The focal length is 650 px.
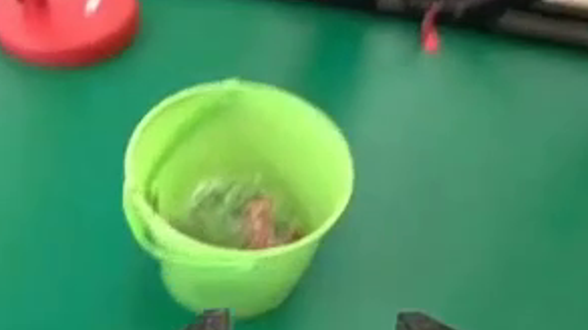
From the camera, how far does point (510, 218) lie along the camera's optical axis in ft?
1.904

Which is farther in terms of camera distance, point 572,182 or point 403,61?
point 403,61

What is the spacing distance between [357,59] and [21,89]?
0.334 metres

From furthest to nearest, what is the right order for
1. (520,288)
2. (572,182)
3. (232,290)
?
(572,182)
(520,288)
(232,290)

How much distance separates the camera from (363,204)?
22.34 inches

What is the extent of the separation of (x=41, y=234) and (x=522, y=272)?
39.1cm

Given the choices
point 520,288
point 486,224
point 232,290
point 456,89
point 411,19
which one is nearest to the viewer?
point 232,290

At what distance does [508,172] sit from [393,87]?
0.141 metres

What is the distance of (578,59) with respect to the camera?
74.6cm

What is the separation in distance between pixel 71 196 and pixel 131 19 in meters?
0.215

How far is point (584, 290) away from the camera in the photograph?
540 millimetres

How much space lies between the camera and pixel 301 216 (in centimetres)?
50.1

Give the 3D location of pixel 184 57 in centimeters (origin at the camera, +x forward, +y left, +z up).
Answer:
(65.9, 11.1, 10.7)

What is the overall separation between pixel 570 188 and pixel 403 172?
15.8 centimetres

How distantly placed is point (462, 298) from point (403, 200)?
102 mm

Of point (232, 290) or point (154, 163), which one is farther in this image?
point (154, 163)

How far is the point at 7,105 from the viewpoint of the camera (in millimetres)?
586

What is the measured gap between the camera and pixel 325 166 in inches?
18.37

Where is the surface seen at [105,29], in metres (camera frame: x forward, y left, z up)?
(0.635, 0.183, 0.131)

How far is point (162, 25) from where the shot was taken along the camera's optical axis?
68.6cm

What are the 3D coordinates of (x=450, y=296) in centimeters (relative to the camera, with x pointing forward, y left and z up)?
(51.7, -12.3, -10.5)

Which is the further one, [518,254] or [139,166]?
[518,254]

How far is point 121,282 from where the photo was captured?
0.483m
